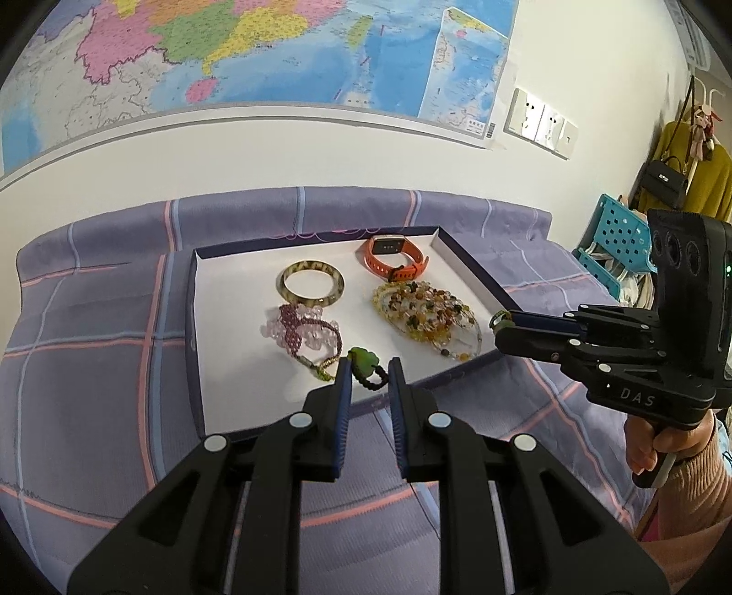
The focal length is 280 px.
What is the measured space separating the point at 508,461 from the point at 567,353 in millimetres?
94

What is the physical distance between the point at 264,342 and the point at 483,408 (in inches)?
7.40

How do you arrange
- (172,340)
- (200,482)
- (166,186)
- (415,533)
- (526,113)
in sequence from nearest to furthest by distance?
1. (200,482)
2. (415,533)
3. (172,340)
4. (166,186)
5. (526,113)

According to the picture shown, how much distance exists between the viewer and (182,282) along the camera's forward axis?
23.7 cm

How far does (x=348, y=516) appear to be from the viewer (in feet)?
0.43

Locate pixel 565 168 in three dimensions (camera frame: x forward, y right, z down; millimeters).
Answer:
(502, 476, -306)

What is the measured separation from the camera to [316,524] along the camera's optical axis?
124mm

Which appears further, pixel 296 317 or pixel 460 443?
pixel 296 317

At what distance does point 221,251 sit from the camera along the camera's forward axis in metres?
0.25

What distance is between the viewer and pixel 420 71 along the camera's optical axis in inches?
10.96

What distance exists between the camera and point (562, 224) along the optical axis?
2.145 ft

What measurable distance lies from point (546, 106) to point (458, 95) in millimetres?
227

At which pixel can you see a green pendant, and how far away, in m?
(364,358), 0.129 m

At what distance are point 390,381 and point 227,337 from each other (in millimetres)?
159

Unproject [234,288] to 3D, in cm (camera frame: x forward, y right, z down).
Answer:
(24.6, -12.7, -0.7)

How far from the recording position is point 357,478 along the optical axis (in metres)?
0.15

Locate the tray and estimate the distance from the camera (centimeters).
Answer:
(475,270), 31.8 centimeters

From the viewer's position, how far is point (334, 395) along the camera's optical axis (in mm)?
93
